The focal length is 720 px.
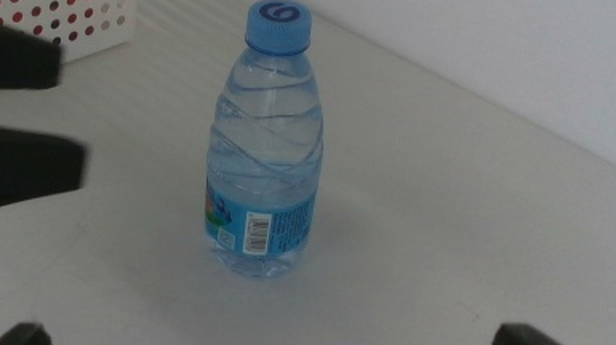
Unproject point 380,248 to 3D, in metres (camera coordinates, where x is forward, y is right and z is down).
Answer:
(0.469, 0.046, 0.049)

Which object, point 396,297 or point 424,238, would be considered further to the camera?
point 424,238

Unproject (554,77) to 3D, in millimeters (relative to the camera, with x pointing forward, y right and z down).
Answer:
(586, 190, -74)

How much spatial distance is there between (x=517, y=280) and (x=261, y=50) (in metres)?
0.23

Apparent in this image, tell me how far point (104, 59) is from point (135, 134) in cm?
10.7

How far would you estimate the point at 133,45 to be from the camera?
62.1 centimetres

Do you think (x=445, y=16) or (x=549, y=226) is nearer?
(x=549, y=226)

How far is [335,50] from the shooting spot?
64.9 centimetres

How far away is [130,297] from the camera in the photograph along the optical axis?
1.348ft

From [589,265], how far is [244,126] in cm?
24.9

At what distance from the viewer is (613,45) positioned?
544 millimetres

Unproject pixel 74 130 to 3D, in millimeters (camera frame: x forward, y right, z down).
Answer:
(523, -173, -32)

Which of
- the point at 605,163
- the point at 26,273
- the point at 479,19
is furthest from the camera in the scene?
the point at 479,19

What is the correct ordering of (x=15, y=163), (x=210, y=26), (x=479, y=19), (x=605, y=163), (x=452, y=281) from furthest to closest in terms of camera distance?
(x=210, y=26) → (x=479, y=19) → (x=605, y=163) → (x=452, y=281) → (x=15, y=163)

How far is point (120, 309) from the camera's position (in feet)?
1.33

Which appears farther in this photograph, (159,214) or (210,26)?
(210,26)

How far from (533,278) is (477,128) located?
0.505 ft

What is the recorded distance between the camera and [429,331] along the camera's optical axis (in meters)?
0.42

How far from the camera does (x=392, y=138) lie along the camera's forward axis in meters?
0.56

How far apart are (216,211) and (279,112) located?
0.08 m

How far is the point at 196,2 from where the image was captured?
0.69 m

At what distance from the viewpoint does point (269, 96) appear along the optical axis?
360mm

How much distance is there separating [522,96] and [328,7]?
20.8 cm
